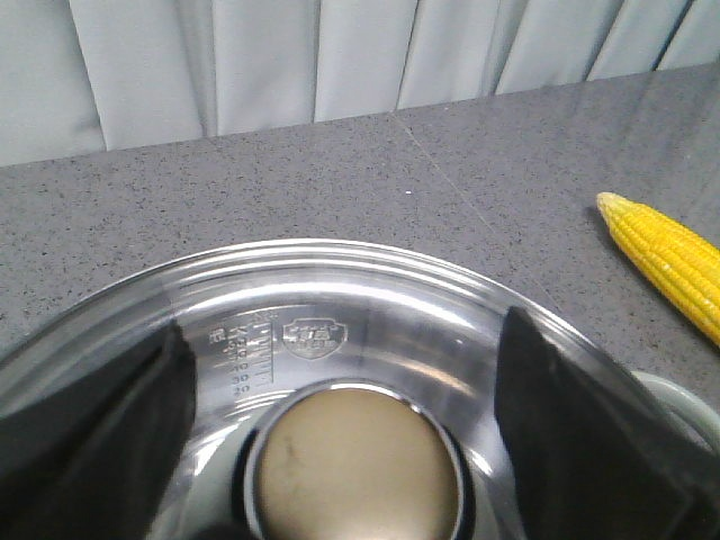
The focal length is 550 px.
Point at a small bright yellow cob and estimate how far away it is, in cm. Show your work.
Location: (681, 263)
Edge pixels: (649, 279), (694, 233)
Span in the image = √((694 − 649)² + (279 − 233)²) = 64 px
True span ≈ 4.5 cm
Depth = focal length × true span ÷ span in the image = 550 × 4.5 ÷ 64 = 38.7 cm
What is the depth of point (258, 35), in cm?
46.1
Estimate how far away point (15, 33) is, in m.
0.384
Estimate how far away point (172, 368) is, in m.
0.099
